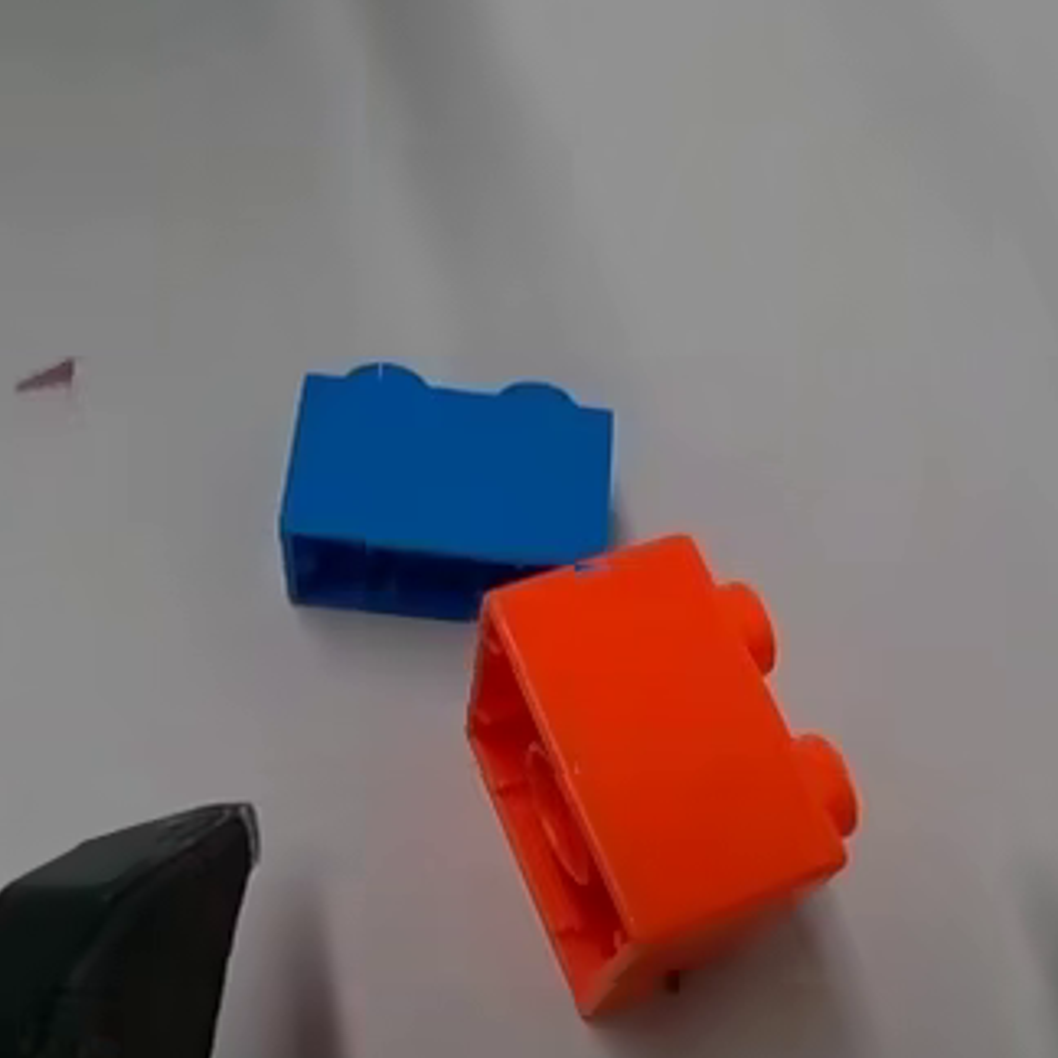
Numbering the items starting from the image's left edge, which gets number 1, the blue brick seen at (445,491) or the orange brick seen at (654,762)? the blue brick
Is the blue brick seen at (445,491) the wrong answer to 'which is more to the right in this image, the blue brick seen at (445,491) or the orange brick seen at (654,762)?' yes
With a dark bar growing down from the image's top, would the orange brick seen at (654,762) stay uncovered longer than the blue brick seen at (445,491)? yes
